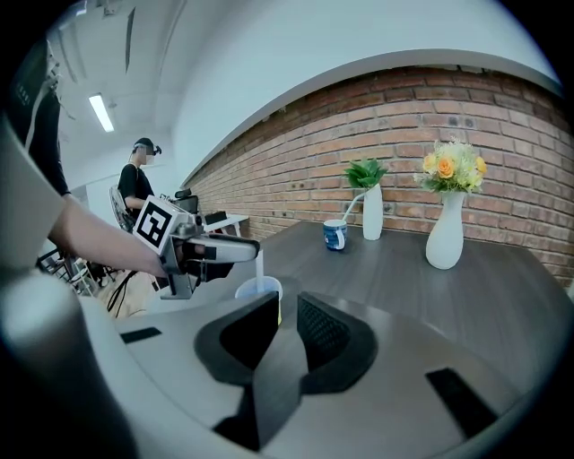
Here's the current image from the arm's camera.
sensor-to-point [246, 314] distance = 6.5 cm
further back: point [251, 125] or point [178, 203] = point [178, 203]
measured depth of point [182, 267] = 17.0 cm
